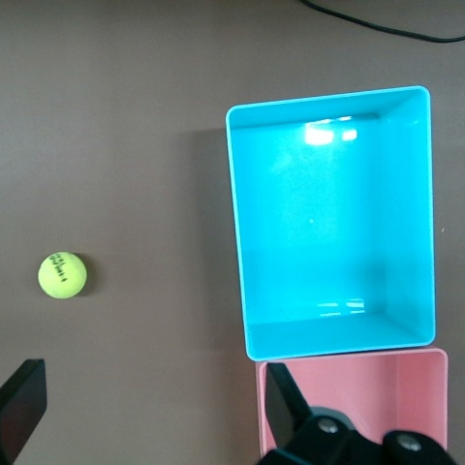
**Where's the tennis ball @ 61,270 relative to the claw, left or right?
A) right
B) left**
B)

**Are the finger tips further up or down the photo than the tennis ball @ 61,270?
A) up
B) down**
B)

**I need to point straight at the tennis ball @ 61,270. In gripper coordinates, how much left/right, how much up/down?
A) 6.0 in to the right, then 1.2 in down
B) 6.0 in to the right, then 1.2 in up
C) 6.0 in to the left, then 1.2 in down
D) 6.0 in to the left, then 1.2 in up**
C)

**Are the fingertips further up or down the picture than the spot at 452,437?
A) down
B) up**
B)

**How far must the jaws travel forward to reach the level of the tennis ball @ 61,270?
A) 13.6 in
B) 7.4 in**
A)

